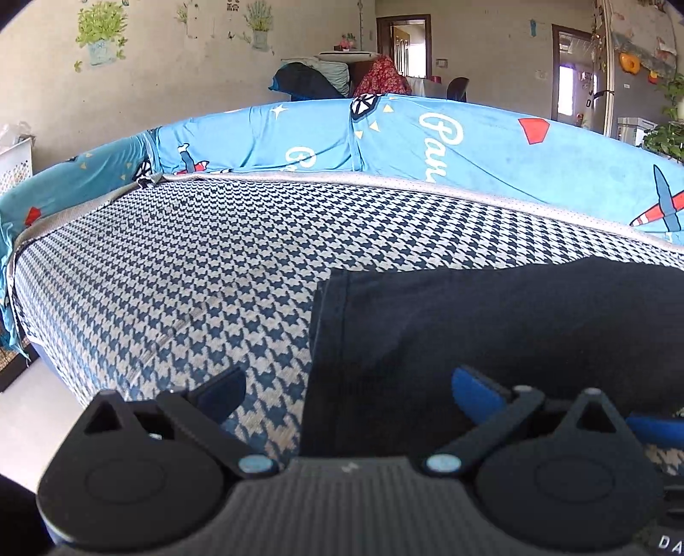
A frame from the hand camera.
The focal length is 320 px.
Which is the far one, the spot at x=123, y=92 or the spot at x=346, y=39?
=> The spot at x=346, y=39
The spot at x=114, y=152 — depth? In centimetres, please.
=> Approximately 68.6 centimeters
What distance is there between the spot at x=213, y=45 and the spot at x=376, y=446? In centimetres, please.
=> Approximately 235.3 centimeters
Find the distance between the spot at x=206, y=343 and the spot at x=269, y=408. In centimetres, please.
=> Approximately 9.2 centimeters
Compute the depth of the spot at x=213, y=45 in camera coordinates. In centimetres, please.
=> Approximately 147.4 centimeters
Depth check: is the spot at x=376, y=446 in front of the spot at x=206, y=343 from the camera's point of view? Return a boolean.
=> True
Are the camera and the spot at x=269, y=408 separated by more than 30 centimeters? Return a boolean.
=> False
What's the distance between the spot at x=123, y=92 and the spot at x=114, y=152? In centimetres, please.
=> Approximately 99.1 centimeters
